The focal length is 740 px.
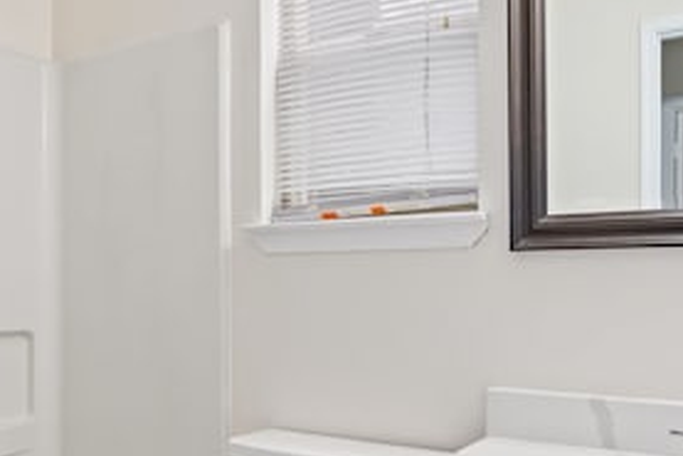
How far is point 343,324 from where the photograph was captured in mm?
1835

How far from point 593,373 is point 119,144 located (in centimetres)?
151

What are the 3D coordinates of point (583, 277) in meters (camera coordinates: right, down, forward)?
(0.50, 0.11, 1.52)

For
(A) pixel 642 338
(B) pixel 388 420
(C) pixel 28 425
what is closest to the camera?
(A) pixel 642 338

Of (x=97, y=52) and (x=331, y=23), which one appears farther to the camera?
(x=97, y=52)

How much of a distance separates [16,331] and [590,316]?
1.70 meters

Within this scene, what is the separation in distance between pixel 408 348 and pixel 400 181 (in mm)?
413

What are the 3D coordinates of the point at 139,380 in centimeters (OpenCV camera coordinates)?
(-60, 46, 216)

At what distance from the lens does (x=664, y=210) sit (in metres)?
1.43

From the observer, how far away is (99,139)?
230cm

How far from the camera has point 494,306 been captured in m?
1.62

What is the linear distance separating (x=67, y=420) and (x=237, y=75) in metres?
1.21

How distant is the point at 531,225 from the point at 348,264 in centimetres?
48

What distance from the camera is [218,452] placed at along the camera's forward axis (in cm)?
199

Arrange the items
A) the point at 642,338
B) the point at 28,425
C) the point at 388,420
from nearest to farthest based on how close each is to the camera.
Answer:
1. the point at 642,338
2. the point at 388,420
3. the point at 28,425

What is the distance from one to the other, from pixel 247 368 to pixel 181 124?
28.2 inches

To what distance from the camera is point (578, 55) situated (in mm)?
1560

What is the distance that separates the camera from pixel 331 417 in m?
1.83

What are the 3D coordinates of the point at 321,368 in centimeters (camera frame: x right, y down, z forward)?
(-5, 36, 186)

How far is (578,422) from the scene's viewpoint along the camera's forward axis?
146 cm

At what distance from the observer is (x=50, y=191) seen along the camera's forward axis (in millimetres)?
2394

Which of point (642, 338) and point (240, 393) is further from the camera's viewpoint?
point (240, 393)

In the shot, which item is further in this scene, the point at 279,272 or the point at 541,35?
the point at 279,272
